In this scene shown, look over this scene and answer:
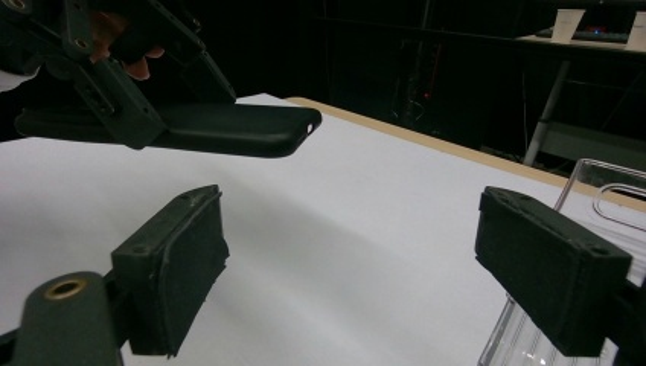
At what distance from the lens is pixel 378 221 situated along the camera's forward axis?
12.34 inches

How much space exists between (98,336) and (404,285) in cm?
22.5

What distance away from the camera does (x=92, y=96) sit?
147 millimetres

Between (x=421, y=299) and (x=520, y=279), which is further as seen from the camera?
(x=421, y=299)

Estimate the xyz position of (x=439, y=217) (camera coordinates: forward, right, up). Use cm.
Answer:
(32.4, 11.5, -3.4)

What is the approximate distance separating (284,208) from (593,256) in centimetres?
27.9

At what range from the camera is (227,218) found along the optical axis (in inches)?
12.13

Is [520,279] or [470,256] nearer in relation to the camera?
[520,279]

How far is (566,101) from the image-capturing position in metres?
1.675

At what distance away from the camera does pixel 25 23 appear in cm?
13.6

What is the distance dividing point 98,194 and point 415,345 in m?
0.326

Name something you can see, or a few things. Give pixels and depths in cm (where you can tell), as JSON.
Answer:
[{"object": "case", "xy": [229, 130], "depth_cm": 16.1}, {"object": "tray", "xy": [602, 199]}]

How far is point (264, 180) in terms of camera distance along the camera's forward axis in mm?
374

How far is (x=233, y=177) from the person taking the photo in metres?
0.375

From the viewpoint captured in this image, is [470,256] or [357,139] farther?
[357,139]

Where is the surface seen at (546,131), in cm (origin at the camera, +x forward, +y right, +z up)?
(148.4, 101.1, 22.7)

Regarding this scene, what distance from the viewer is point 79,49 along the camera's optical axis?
0.139 m

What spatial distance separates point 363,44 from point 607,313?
1.684 m
